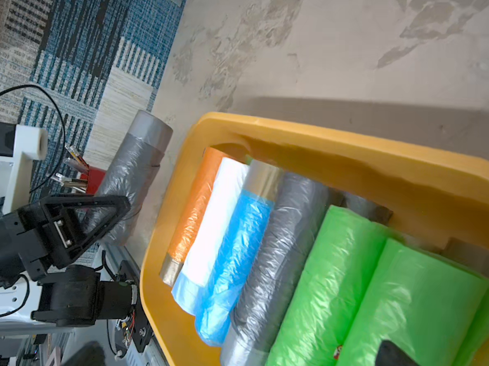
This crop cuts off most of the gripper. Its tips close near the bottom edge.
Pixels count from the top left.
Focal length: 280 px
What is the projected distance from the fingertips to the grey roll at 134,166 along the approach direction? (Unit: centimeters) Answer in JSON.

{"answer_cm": 23.2}

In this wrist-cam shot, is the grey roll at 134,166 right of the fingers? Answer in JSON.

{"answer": false}

